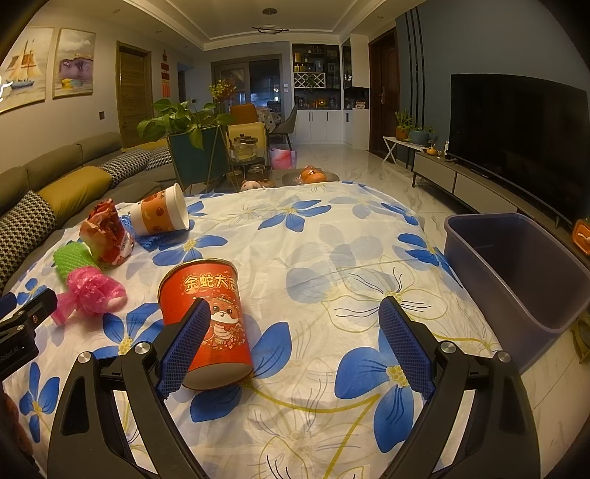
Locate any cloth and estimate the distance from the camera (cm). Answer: 332,258, 22 cm
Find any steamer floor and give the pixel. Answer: steamer floor not visible
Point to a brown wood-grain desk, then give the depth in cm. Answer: not visible
